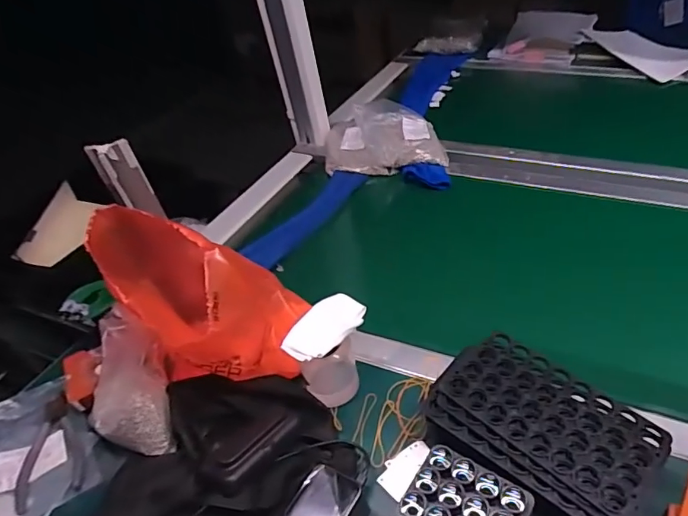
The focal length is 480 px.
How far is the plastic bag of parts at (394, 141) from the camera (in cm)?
97.2
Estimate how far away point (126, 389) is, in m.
0.488
